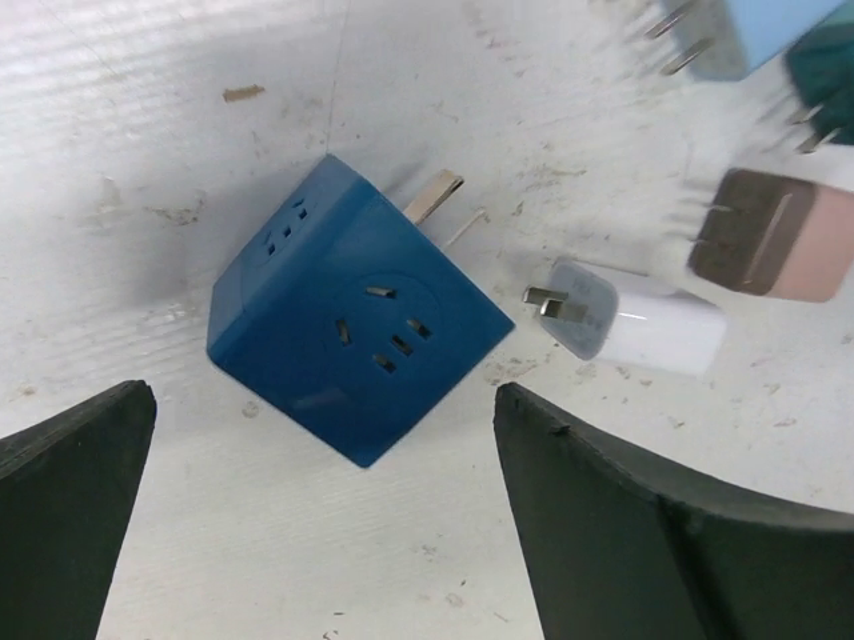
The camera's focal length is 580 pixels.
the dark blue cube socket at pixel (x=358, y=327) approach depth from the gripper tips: 1.0 centimetres.
